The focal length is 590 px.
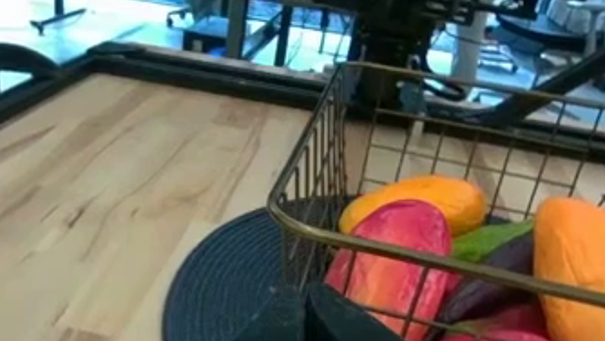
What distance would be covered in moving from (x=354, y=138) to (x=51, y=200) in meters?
0.354

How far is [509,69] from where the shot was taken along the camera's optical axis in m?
3.546

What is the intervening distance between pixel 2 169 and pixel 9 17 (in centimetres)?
411.1

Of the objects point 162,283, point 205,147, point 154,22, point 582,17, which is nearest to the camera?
point 162,283

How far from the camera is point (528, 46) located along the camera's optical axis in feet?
11.350

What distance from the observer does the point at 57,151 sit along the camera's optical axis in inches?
20.62

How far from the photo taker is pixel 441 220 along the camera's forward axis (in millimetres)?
334

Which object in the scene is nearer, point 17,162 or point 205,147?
point 17,162

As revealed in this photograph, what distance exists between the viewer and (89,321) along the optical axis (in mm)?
324

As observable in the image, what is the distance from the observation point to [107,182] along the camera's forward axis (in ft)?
1.591

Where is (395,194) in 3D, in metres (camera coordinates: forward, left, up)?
(0.422, -0.064, -0.018)

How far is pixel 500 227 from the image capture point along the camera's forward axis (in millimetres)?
428

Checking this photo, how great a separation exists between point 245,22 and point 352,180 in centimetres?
165.0

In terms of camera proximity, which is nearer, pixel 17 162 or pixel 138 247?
pixel 138 247

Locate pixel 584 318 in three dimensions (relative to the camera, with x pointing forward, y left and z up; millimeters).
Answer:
(294, -136, -72)

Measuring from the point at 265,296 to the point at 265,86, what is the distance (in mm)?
436

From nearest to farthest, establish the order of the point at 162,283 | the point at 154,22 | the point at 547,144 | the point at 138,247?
1. the point at 162,283
2. the point at 138,247
3. the point at 547,144
4. the point at 154,22

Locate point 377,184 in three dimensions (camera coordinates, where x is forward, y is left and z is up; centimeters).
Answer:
(57.5, -7.0, -1.4)

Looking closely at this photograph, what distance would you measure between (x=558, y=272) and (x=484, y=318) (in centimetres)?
4.8

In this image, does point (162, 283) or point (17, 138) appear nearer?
point (162, 283)

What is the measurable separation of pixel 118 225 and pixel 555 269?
291 millimetres

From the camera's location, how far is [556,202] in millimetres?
356

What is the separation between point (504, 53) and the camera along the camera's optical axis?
3534 millimetres
